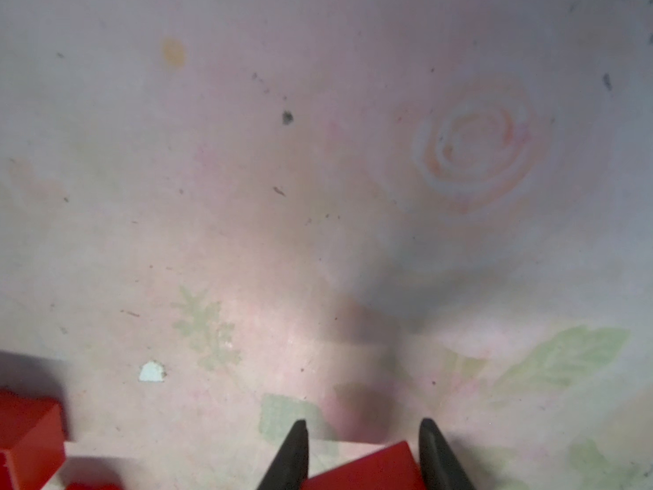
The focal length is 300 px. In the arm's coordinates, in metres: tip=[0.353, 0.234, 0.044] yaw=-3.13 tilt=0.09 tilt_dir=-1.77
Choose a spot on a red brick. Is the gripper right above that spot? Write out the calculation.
Red brick: pixel (365, 483)
Spot straight below the gripper: (358, 432)
Error right in the picture ~ 0.001 m
Error up in the picture ~ 0.002 m
Picture right, in the arm's axes = (cos(yaw), sin(yaw)) = (cos(-3.13), sin(-3.13)) = (-1.000, -0.012)
Picture up, in the arm's axes = (-sin(yaw), cos(yaw)) = (0.012, -1.000)
Move = error right * picture right + error up * picture up = 0.001 * (-1.000, -0.012) + 0.002 * (0.012, -1.000) = (-0.001, -0.002) m
New position = tip + move = (0.353, 0.234) + (-0.001, -0.002) = (0.352, 0.232) m
Length of the move = sqrt((-0.001)**2 + (-0.002)**2) = 0.002 m
Lined up (within 0.02 m)? 0.002 < 0.02, so yes
